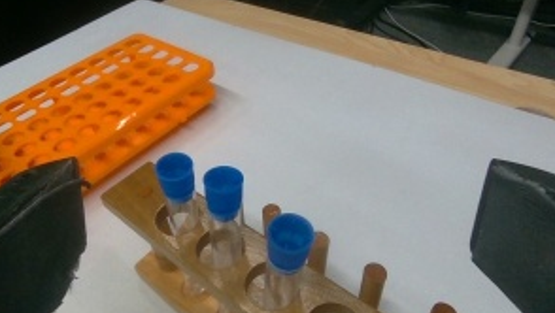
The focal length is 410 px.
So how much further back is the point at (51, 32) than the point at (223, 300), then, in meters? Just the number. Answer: 1.000
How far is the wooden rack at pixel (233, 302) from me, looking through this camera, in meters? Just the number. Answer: 0.170
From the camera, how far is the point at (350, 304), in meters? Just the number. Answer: 0.167
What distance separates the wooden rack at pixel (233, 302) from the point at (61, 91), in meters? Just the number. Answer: 0.288
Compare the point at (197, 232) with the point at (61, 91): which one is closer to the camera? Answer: point at (197, 232)
